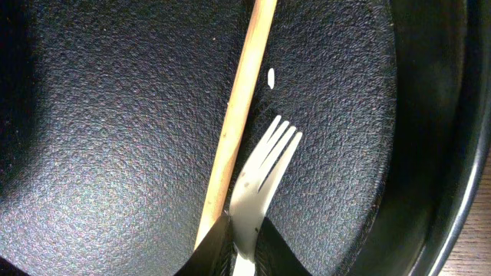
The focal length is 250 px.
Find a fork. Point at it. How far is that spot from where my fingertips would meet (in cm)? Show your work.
Where the fingertips would meet: at (243, 229), depth: about 9.5 cm
Fork: at (255, 190), depth: about 9.1 cm
Ahead = object depth - fingertip depth = 9.1 - 9.5 = -0.4 cm
Right of the fingertips: about 0.4 cm
Down from the fingertips: about -1.6 cm
Straight-line distance = sqrt(ahead^2 + right^2 + down^2) = sqrt((-0.4)^2 + 0.4^2 + (-1.6)^2) = 1.7 cm
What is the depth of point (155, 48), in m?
0.087
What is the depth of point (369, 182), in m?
0.089
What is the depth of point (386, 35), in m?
0.073
